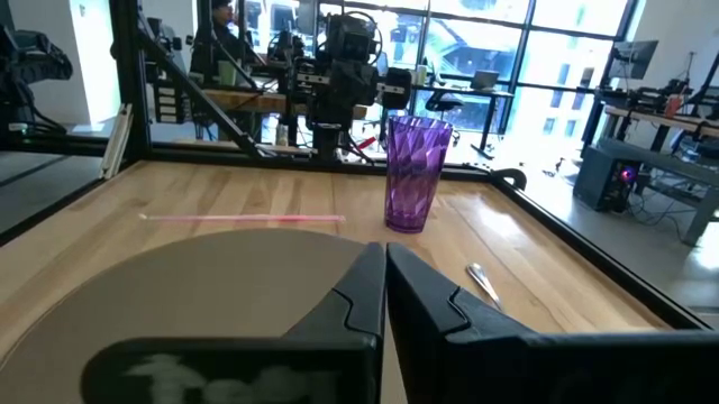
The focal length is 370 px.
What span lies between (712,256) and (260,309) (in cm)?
338.5

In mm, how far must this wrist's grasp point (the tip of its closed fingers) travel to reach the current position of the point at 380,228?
432

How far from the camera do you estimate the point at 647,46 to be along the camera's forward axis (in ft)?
11.21

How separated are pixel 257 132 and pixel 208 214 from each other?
4.935 feet

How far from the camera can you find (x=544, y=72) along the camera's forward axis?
4.80m

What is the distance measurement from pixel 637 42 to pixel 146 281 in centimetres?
456.5

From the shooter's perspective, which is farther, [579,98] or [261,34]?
[579,98]

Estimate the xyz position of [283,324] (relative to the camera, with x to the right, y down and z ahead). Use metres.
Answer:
(-0.066, 0.114, 0.330)

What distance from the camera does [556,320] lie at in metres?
0.38

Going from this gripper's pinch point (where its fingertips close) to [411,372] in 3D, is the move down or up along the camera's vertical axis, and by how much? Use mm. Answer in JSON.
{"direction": "down", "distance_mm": 20}

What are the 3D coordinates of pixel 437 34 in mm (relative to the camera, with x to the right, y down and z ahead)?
(1040, -2113, 4668)

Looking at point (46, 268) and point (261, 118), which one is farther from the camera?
point (261, 118)

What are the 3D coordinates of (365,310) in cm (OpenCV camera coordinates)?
(0.2, 2.0, 6.6)

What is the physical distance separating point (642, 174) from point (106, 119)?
16.843 feet

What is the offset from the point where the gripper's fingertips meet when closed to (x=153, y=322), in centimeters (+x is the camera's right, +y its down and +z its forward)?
(-18.7, 8.9, 20.6)

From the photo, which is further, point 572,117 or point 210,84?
point 572,117

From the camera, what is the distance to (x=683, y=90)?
322.1 centimetres

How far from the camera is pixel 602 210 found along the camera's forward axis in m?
3.16

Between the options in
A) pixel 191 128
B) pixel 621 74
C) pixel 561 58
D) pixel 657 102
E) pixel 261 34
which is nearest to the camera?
pixel 191 128

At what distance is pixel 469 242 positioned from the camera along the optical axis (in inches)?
20.66

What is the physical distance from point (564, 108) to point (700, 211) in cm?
260.6

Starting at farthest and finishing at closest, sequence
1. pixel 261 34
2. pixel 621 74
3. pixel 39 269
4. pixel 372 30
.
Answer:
pixel 261 34, pixel 621 74, pixel 372 30, pixel 39 269

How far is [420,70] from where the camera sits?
424.6 cm

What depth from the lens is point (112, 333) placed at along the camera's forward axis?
0.977ft

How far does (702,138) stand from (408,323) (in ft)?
11.78

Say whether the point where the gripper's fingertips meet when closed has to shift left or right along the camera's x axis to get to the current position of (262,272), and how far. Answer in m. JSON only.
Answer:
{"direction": "left", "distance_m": 0.114}

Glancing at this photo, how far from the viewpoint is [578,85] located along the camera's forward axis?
4.80m
